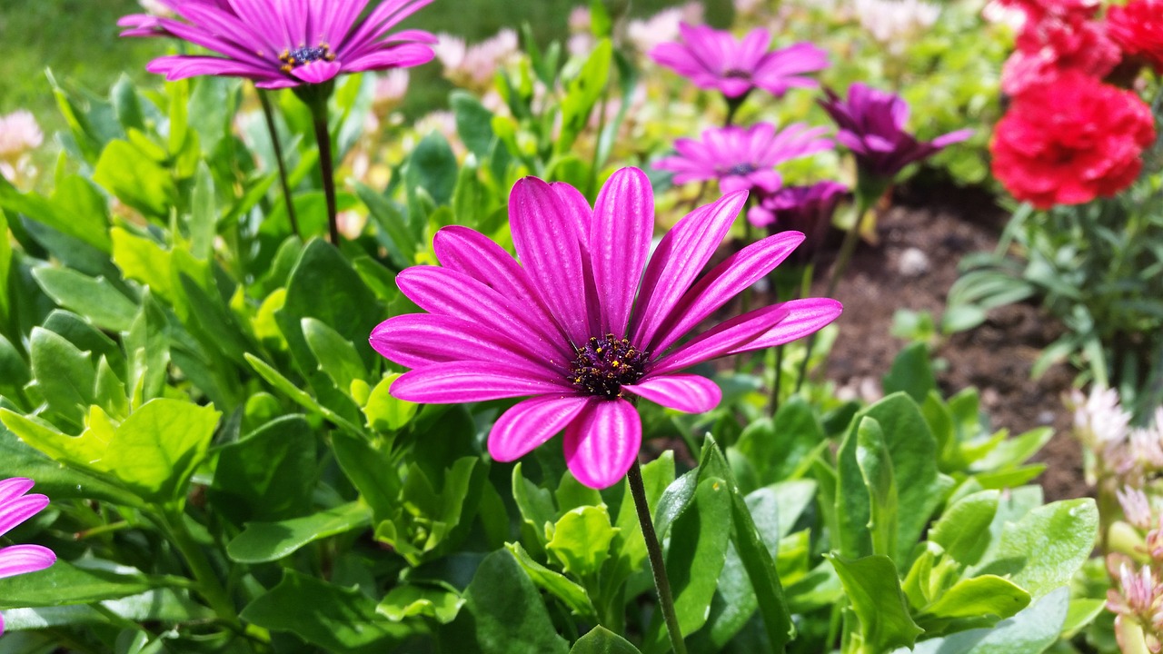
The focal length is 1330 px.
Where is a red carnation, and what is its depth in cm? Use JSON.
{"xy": [1070, 141], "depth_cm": 33.5}
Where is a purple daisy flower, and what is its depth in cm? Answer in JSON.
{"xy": [586, 318], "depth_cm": 19.7}
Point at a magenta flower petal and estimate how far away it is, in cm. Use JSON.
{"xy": [451, 343], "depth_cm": 18.2}
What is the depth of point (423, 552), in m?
0.23
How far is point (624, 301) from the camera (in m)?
0.20
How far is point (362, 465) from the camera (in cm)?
22.3
